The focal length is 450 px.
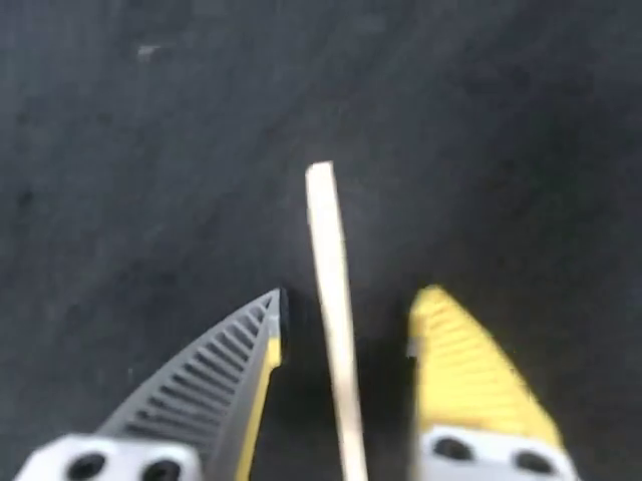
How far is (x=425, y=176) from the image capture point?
12.6cm

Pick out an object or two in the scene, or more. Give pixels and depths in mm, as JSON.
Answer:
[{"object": "chopstick", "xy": [324, 220], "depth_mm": 127}]

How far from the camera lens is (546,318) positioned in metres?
0.141

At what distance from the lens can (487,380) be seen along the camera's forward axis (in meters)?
0.096

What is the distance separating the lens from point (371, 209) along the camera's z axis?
127 mm

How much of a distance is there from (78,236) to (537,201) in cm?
12.8

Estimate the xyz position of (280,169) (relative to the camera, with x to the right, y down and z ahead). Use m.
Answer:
(-0.011, -0.019, 0.122)

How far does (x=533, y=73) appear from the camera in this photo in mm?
120

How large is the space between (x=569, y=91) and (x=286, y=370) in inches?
4.44

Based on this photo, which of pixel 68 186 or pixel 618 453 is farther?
pixel 618 453

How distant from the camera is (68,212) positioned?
4.74 inches

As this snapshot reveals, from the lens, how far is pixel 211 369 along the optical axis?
3.92 inches

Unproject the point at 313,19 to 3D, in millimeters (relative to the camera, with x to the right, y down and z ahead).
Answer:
(-2, -54, 111)

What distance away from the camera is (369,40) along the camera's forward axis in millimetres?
115

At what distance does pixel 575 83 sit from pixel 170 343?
5.28 inches

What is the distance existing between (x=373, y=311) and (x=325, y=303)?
1.5 cm
